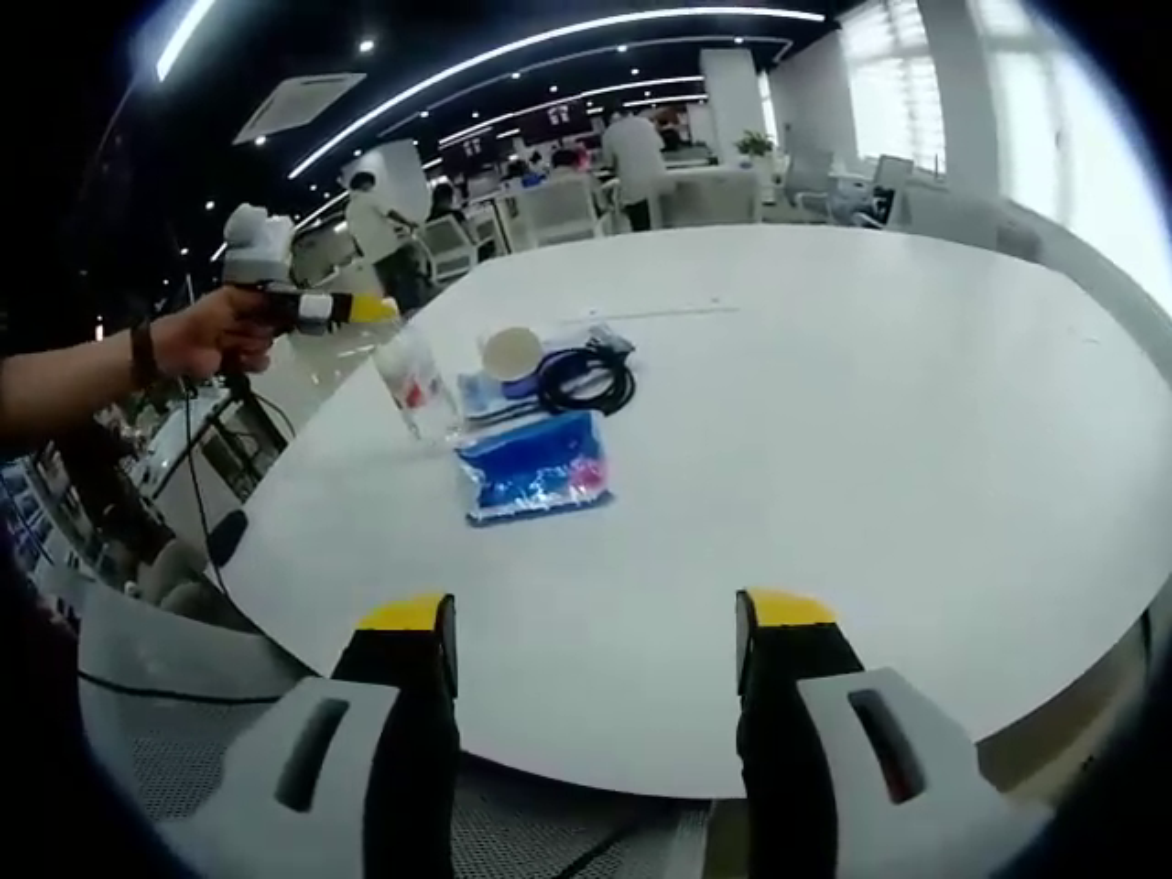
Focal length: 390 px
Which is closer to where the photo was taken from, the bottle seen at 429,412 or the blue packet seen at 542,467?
That would be the blue packet.
